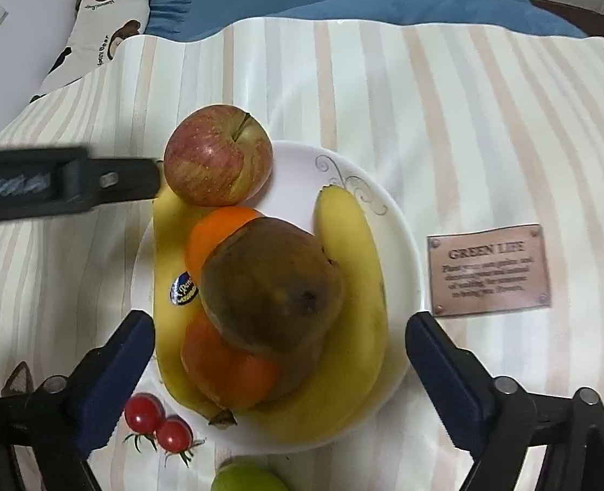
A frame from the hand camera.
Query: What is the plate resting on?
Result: The plate is resting on a striped cloth.
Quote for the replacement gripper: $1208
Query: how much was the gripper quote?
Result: $1208
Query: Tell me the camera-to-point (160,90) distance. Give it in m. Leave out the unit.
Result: 0.236
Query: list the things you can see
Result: A plate, bananas, a red apple, orange fruits, a brown fruit, two small tomatoes, a green fruit, a plaque, a striped cloth and black gripper parts.
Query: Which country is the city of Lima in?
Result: Peru
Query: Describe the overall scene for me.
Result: A robot gripper is over a plate piled with fruit, including bananas, an apple and a large brown fruit. The plate sits on a striped cloth. A small plaque, two small red tomatoes and a green fruit are around it.
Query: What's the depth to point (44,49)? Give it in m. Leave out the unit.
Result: 0.684
